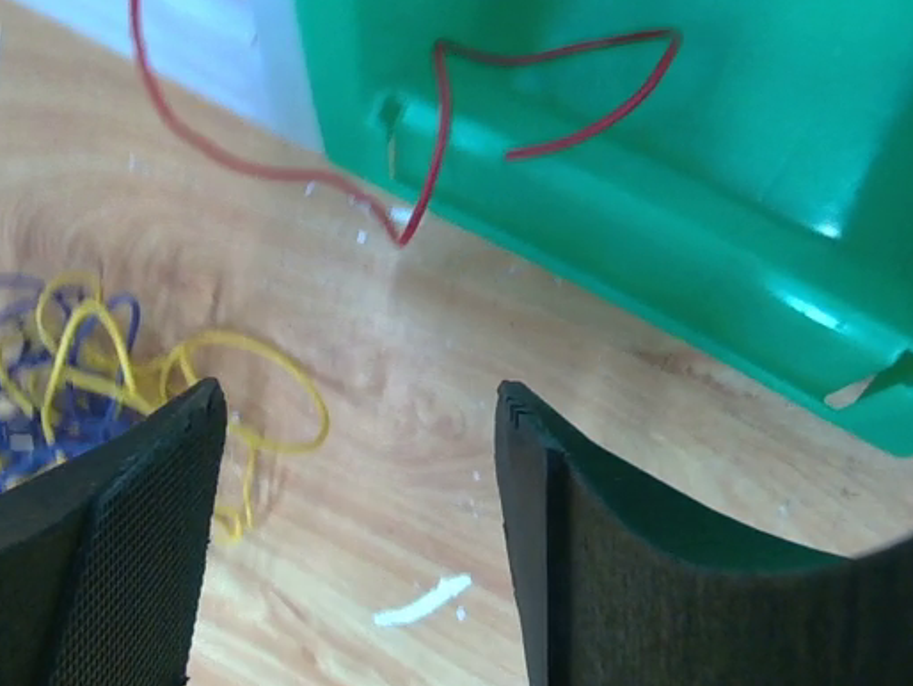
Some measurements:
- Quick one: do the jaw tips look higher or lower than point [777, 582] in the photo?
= Higher.
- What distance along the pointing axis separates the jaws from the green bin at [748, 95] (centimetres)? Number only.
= 4.9
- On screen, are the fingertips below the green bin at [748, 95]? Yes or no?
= Yes.
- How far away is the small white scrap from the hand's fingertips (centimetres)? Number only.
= 9.0
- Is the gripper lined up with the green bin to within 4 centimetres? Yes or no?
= No.
